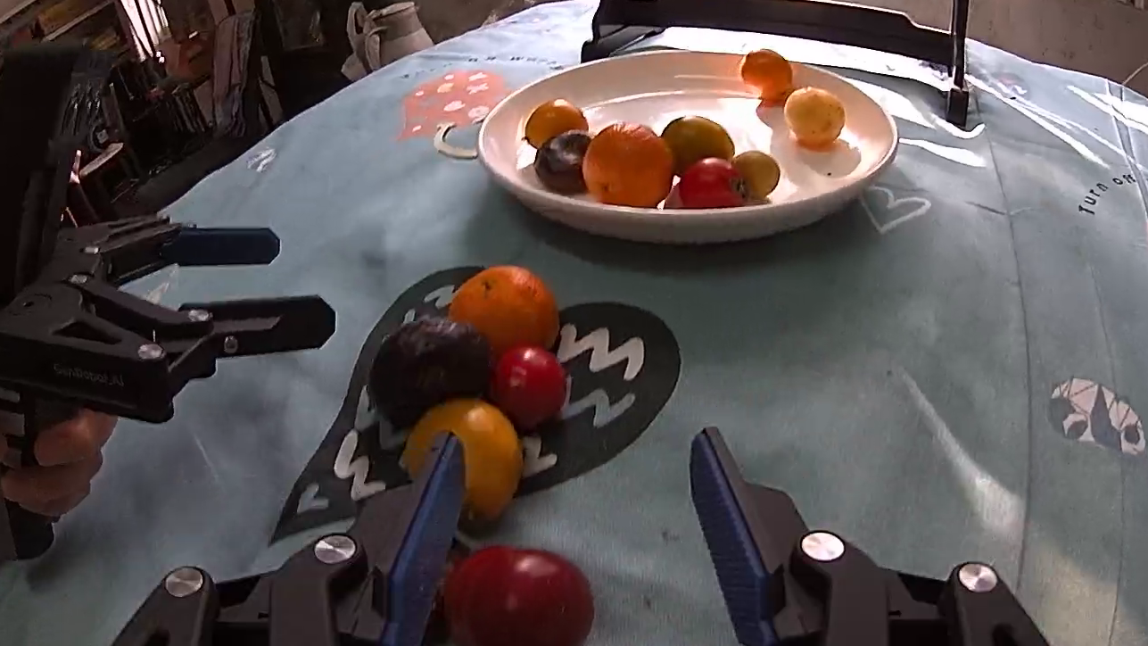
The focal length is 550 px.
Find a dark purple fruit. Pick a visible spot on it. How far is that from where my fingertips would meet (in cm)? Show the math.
Where the fingertips would meet: at (586, 455), depth ≈ 12.9 cm
Dark purple fruit: at (429, 369), depth ≈ 16.4 cm
Ahead = object depth - fingertip depth = 16.4 - 12.9 = 3.5 cm
Right of the fingertips ≈ -4.8 cm
Down from the fingertips ≈ -1.6 cm
Distance = √(ahead² + right² + down²) = √(3.5² + (-4.8)² + (-1.6)²) = 6.2 cm
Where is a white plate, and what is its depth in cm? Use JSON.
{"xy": [875, 169], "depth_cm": 23.1}
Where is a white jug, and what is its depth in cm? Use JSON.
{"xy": [393, 30], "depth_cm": 98.6}
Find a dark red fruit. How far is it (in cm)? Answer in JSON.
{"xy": [523, 610], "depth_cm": 11.6}
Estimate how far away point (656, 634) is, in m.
0.134
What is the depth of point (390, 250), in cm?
29.7
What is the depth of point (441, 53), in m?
0.581
